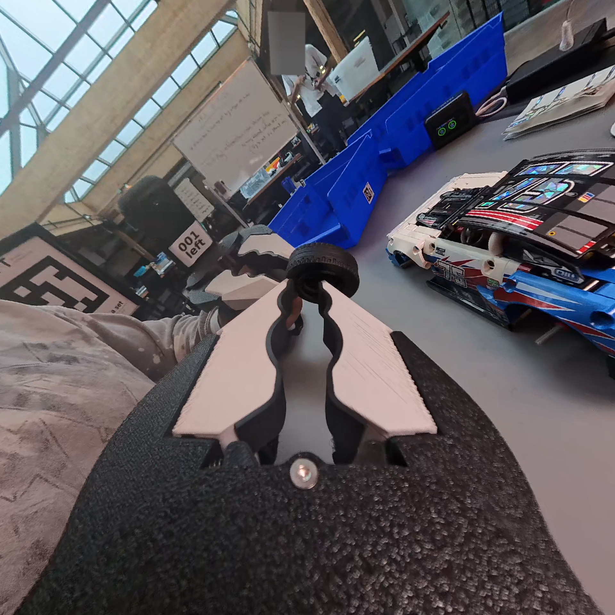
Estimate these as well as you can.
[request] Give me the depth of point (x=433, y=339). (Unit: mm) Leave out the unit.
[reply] 227
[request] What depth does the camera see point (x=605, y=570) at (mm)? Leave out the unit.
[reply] 103
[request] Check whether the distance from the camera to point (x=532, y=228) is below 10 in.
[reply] Yes.
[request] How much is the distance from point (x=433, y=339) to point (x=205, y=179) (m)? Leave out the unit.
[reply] 2.524
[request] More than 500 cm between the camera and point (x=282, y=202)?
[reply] No.
